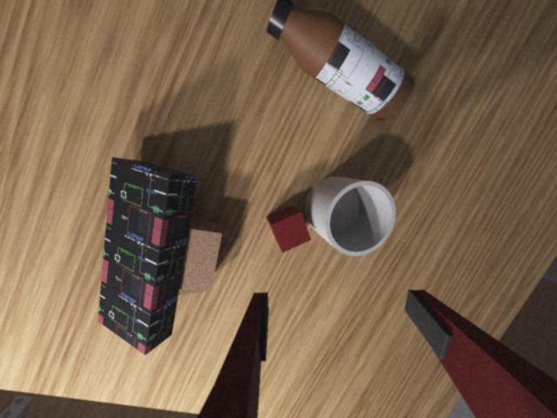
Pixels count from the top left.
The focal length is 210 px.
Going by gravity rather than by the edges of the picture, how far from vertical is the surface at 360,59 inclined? around 82 degrees
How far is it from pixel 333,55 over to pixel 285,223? around 165 mm
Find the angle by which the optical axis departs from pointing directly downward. around 18 degrees
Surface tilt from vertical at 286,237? around 90 degrees
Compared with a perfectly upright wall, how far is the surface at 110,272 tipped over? around 56 degrees
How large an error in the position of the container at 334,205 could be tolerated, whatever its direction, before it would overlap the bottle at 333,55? around 72 mm
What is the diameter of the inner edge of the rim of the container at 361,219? around 70 mm
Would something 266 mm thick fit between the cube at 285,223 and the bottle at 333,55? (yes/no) no
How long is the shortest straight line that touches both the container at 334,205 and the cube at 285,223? around 11 mm
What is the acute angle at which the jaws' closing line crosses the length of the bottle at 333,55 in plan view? around 27 degrees
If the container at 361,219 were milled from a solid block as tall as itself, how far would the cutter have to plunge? around 58 mm
